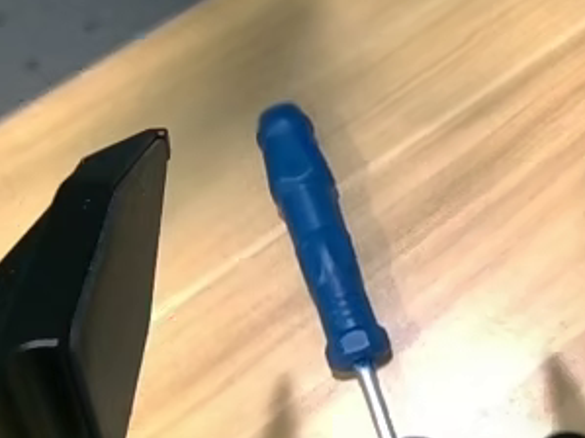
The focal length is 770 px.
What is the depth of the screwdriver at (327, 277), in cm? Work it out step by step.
Physical size ≈ 1.6 cm
Endpoints: (308, 284), (358, 268)
Apparent size = √((358 - 308)² + (284 - 268)²) = 52 px
Depth = focal length · physical size / apparent size = 770 · 1.6 / 52 = 23.7 cm
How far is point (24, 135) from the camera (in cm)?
26.8
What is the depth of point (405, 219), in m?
0.249
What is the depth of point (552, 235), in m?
0.243
